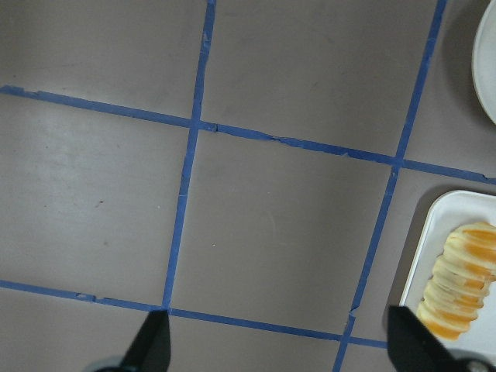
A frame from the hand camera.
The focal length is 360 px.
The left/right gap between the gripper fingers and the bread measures 0.230 m right.
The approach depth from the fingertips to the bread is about 0.242 m.
